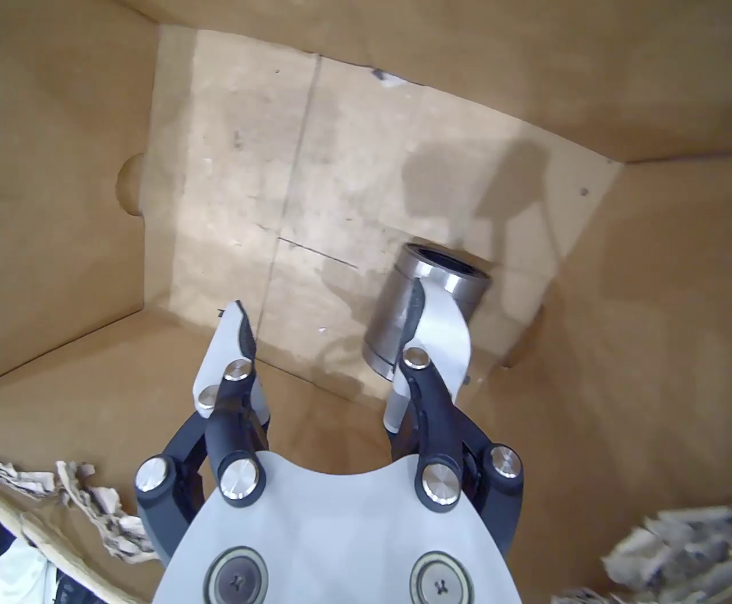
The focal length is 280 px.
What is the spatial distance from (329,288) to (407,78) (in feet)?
0.44

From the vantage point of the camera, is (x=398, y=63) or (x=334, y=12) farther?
(x=398, y=63)

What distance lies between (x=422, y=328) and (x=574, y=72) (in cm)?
10.0

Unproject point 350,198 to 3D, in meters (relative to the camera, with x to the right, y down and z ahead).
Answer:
(-0.012, -0.065, 0.173)

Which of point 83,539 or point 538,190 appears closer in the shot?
point 83,539

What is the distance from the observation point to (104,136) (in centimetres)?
14.9

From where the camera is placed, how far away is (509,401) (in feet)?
0.54

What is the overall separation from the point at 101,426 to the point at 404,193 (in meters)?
0.22

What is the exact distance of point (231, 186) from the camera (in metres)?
0.18

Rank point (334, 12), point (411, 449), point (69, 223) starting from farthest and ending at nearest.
point (69, 223) → point (334, 12) → point (411, 449)

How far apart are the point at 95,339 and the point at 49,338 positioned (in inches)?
1.14

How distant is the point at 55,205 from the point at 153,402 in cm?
13.0

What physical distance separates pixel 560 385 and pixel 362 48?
7.26 inches

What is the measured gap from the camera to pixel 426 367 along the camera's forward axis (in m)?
0.08

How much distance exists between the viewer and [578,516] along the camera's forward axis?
0.09 m

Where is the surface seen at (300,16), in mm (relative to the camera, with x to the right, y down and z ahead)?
(-28, -123, 107)

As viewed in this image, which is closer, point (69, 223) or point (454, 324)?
point (454, 324)

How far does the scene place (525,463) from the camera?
0.432 feet

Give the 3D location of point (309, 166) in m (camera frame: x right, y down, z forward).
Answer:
(-0.038, -0.086, 0.170)

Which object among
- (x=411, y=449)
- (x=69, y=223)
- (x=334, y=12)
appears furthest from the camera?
(x=69, y=223)

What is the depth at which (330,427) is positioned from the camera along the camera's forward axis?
0.656 ft

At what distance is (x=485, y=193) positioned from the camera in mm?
159

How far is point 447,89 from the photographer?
138mm
